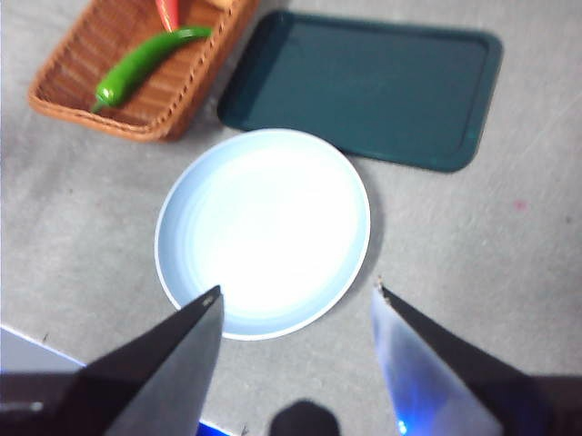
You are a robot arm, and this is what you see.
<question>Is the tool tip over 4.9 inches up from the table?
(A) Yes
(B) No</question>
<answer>(A)</answer>
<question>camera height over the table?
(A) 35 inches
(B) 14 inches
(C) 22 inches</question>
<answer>(B)</answer>
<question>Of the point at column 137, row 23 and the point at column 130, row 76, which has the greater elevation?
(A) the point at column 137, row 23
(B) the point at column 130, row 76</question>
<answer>(B)</answer>
